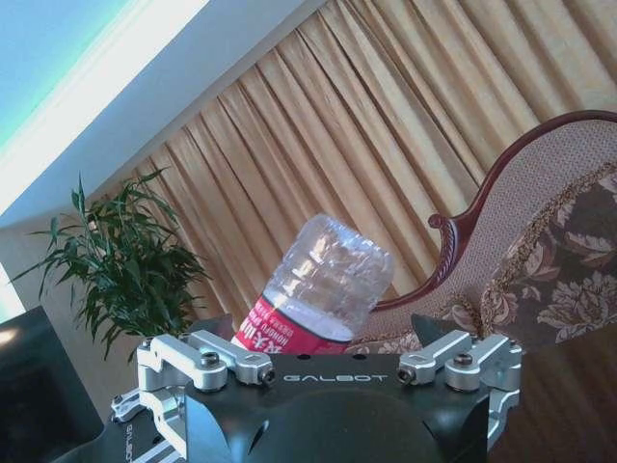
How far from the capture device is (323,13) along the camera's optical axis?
2.218 meters

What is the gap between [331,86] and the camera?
7.450 feet

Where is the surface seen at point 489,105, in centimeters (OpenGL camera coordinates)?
(99.6, 69.5, -202.0)

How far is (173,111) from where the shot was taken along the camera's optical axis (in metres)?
2.309

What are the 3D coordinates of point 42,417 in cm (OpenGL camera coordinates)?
(-141.5, -98.9, -203.0)

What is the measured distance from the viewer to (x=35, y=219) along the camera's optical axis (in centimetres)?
259.4

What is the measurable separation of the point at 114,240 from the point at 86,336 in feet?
2.999

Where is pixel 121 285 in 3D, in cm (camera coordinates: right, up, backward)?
(-97.5, -27.5, -201.4)

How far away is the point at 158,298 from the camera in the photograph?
199.2 cm

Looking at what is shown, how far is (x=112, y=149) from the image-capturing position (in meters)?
2.315

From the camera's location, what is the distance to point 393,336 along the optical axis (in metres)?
1.591

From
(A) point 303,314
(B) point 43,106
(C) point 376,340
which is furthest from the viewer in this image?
(B) point 43,106

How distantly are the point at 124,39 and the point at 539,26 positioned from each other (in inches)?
80.49

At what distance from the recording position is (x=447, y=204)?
2094mm

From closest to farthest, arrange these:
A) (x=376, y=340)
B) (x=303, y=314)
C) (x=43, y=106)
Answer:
(x=303, y=314)
(x=376, y=340)
(x=43, y=106)

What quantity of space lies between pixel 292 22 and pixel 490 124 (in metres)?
1.274

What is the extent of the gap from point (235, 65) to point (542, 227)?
1.892 meters

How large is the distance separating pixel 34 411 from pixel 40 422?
6.8 cm

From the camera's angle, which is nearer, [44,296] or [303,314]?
[303,314]

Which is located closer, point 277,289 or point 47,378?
point 277,289

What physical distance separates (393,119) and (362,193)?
0.461 meters

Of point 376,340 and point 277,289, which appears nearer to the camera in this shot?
point 277,289

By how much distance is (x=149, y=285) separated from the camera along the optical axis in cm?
202.5
